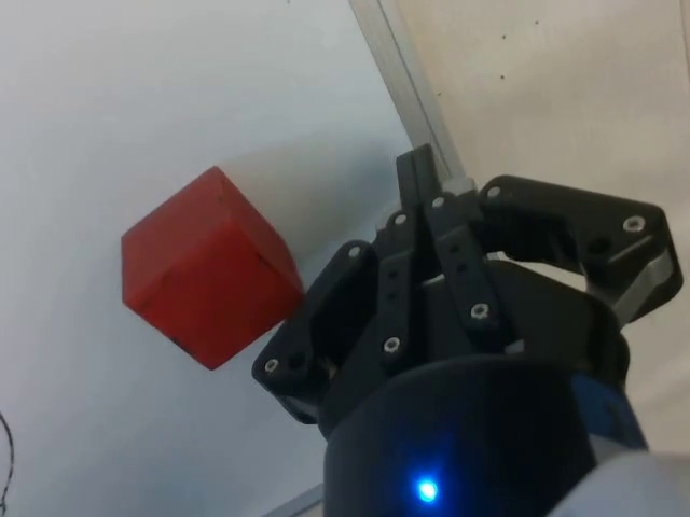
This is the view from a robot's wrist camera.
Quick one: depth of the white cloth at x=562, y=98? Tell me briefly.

Looks like 29.9 centimetres.

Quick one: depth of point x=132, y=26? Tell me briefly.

Looks like 23.1 centimetres.

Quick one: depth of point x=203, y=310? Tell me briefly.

Looks like 24.3 centimetres.

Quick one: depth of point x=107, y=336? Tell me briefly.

Looks like 29.7 centimetres.

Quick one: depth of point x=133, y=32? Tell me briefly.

Looks like 23.2 centimetres.

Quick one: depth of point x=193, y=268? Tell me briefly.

Looks like 23.2 centimetres.

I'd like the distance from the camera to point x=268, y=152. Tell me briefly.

27.1 centimetres, roughly.

